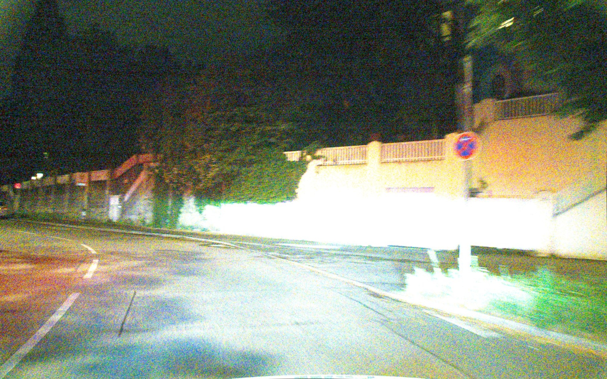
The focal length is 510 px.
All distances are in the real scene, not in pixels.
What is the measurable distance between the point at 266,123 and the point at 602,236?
14639 millimetres

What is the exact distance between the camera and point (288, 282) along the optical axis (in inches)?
378

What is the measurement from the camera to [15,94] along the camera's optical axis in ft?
217

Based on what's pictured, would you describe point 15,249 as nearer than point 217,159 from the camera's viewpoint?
Yes

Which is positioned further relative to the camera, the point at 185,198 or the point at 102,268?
the point at 185,198

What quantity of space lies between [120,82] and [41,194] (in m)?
14.6

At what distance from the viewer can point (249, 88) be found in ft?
79.1

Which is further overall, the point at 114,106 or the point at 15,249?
the point at 114,106

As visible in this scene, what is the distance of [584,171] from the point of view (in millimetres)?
16361

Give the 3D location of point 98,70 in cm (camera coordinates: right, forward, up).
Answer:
(-1580, 3833, 832)

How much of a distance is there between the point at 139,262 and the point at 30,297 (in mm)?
4770

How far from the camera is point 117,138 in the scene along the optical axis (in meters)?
35.6

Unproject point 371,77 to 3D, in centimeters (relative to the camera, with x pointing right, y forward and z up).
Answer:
(293, 2368, 481)

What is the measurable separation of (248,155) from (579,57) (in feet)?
59.3

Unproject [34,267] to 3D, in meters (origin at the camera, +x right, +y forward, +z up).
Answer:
(-5.89, 10.97, -1.66)

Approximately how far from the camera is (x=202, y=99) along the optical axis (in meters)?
25.4

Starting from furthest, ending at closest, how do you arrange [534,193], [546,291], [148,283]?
[534,193] > [148,283] > [546,291]

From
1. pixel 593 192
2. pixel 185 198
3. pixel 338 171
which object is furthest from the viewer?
pixel 185 198

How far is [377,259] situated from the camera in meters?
14.7

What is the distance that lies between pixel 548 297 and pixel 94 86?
39643 millimetres

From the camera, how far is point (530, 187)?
17522 mm

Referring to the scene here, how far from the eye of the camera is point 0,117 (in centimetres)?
6334

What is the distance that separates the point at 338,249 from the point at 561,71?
1318 centimetres
